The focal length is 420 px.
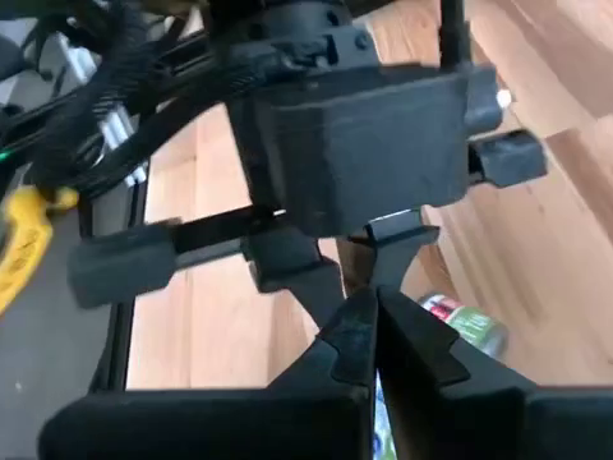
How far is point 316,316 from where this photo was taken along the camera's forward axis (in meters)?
0.162

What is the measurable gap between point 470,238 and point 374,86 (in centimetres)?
17.7

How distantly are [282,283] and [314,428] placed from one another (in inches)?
4.37

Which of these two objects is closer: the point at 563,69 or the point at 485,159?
the point at 485,159

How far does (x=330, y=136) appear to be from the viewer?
0.299 feet

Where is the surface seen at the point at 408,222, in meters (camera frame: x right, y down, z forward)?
(0.039, -0.003, 0.156)

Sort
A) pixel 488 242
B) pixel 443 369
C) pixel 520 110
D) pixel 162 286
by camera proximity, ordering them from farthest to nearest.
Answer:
pixel 520 110, pixel 488 242, pixel 162 286, pixel 443 369

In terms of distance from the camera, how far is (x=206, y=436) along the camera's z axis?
0.121ft

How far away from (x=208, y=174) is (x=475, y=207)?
8.93 inches

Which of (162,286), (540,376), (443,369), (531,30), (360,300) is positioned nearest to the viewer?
(443,369)

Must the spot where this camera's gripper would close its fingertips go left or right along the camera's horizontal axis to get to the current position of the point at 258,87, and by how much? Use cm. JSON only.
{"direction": "left", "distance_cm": 3.4}

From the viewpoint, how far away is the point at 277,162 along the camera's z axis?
3.91 inches

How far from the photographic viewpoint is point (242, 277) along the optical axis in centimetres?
29.9

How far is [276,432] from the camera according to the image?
0.036 metres

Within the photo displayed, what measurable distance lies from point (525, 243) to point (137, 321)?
27.1 centimetres

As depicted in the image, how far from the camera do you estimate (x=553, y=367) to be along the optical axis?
0.639 ft

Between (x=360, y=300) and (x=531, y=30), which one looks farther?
(x=531, y=30)

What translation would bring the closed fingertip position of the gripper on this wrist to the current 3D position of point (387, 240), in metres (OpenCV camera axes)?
(0.011, -0.015, 0.044)

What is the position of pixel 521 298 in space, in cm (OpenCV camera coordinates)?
(11.7, 3.7, 21.7)

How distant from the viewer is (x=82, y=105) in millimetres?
112

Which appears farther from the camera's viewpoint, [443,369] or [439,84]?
[439,84]

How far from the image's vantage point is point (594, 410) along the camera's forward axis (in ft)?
0.108

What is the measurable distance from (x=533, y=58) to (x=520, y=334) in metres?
0.213

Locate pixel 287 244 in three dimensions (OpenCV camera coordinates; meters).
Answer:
(-0.006, 0.005, 0.150)

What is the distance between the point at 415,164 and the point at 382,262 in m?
0.064

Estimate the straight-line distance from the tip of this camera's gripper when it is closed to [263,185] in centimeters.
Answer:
6.4

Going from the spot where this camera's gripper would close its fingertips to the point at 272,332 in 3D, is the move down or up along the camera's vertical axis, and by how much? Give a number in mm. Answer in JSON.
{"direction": "down", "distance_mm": 46}
